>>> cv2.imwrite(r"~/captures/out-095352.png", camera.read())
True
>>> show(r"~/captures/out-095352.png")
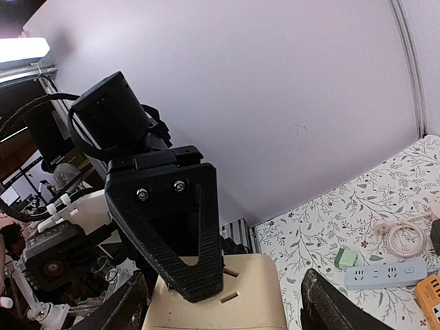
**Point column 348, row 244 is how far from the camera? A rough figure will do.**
About 478 millimeters

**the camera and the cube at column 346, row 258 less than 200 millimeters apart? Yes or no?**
No

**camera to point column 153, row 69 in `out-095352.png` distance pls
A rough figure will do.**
About 559 millimeters

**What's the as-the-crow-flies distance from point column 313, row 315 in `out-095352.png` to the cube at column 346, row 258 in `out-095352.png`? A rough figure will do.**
About 441 millimeters

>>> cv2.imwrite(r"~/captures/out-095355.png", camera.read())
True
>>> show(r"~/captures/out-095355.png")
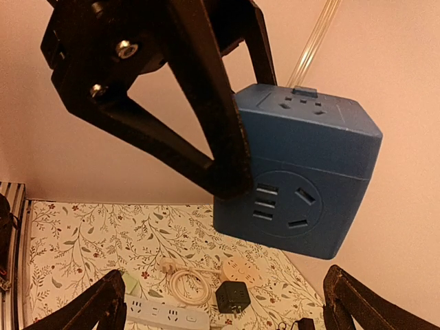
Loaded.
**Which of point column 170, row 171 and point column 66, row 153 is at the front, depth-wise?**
Point column 66, row 153

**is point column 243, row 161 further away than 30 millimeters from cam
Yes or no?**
Yes

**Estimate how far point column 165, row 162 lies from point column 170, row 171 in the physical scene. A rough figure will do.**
About 634 millimeters

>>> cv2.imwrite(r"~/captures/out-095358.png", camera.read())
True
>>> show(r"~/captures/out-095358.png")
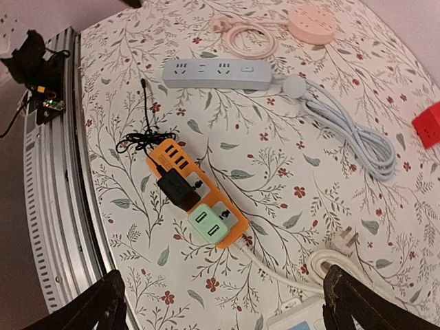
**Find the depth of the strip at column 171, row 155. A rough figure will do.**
About 303 millimeters

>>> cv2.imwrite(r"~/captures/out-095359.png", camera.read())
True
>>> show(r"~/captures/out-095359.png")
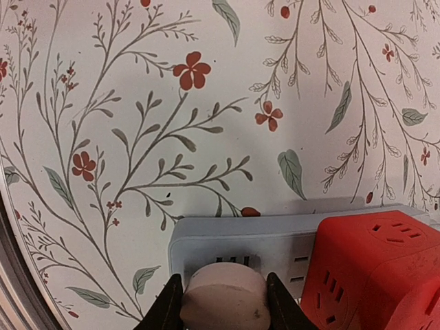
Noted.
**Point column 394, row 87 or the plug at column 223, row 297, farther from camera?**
Point column 394, row 87

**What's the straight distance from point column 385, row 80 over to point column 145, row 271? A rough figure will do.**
About 198 millimeters

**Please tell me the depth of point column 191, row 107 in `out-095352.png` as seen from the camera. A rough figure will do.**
About 608 millimeters

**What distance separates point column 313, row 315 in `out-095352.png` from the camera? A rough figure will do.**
About 77 millimeters

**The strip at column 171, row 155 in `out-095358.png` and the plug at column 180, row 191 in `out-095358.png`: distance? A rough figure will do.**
About 79 millimeters

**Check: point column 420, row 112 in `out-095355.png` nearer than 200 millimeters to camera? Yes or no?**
No

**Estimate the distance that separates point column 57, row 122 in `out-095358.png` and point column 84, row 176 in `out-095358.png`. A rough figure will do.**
About 147 millimeters

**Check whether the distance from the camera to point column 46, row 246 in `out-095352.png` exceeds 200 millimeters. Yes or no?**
No

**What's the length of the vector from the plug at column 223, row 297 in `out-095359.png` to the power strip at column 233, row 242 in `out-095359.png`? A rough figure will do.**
About 30 millimeters

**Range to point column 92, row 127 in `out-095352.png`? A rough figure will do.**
About 178 millimeters

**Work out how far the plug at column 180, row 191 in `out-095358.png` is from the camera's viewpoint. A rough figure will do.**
About 237 millimeters

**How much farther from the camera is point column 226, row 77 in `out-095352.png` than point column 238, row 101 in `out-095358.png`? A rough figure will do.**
219 millimeters

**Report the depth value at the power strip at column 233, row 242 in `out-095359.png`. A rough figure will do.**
About 99 millimeters

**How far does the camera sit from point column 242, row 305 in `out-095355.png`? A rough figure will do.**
About 431 millimeters

